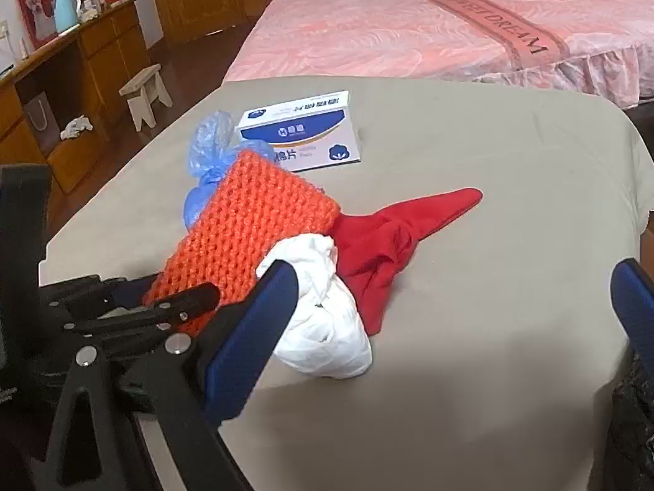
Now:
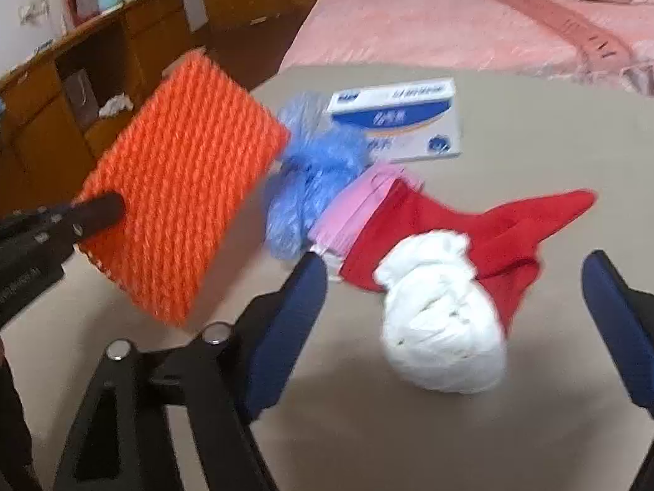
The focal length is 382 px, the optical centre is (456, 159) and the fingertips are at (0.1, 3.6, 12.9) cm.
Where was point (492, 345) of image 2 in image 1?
[350, 332]
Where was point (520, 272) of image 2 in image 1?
[382, 267]
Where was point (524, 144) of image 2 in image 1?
[421, 147]
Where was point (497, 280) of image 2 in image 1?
[365, 276]
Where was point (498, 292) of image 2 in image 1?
[359, 286]
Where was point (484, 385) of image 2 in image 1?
[353, 369]
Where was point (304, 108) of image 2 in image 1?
[217, 126]
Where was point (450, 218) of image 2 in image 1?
[339, 222]
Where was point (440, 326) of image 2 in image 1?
[306, 316]
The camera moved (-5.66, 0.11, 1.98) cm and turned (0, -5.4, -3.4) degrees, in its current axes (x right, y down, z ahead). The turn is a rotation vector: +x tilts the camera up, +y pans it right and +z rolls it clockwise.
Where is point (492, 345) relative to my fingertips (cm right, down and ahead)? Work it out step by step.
Same point in image 1: (350, 332)
Lens distortion: too large to triangulate
Estimated depth ≈ 15.2 cm
Right of the camera ≈ 1.6 cm
Down from the camera ≈ 8.1 cm
Offset = (right, down, depth) - fingertips = (1.6, 8.1, 15.2) - (0.1, 3.6, 12.9) = (1.5, 4.5, 2.3) cm
If I closed now, would that point be between the fingertips? no
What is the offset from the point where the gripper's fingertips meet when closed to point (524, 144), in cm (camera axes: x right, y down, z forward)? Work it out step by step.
Same point in image 1: (421, 147)
Lens distortion: small
With the camera's turn undone = (421, 147) rotated by (0, 5.4, 3.4) degrees = (458, 146)
Disparity in x = 458 - 524 = -66 px
Pixels from centre = 458 - 456 = 2 px
Depth = (focal length × move right - pixels from centre × move ahead) / disparity = (382 × (-5.66) - 2 × 1.98) / (-66) = (-2162.12 - 3.96) / (-66) = -2166.08 / (-66) = 32.8 cm
Right of the camera = (x - centre x) × depth / focal length = (524 - 456) × 32.8 / 382 = 5.8 cm
Down from the camera = (y - centre y) × depth / focal length = (144 - 159) × 32.8 / 382 = -1.3 cm
Offset = (right, down, depth) - fingertips = (5.8, -1.3, 32.8) - (0.1, 3.6, 12.9) = (5.7, -4.9, 19.9) cm
If I closed now, would that point be between the fingertips? no
